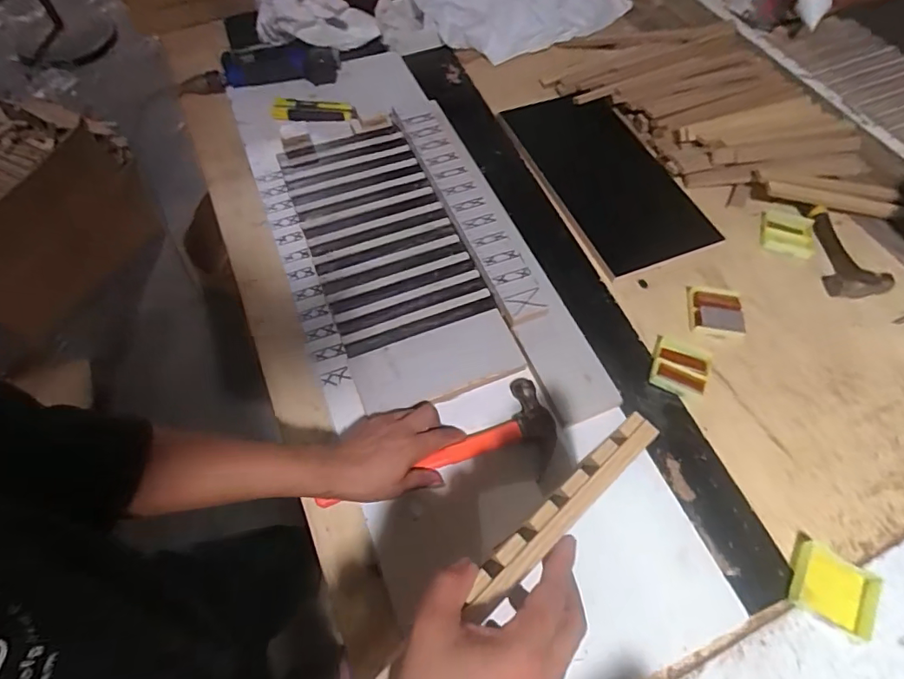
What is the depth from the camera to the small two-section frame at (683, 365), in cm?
60.1
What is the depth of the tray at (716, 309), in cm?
64.0
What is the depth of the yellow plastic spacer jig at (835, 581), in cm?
48.8
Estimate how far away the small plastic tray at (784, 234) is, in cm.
71.2
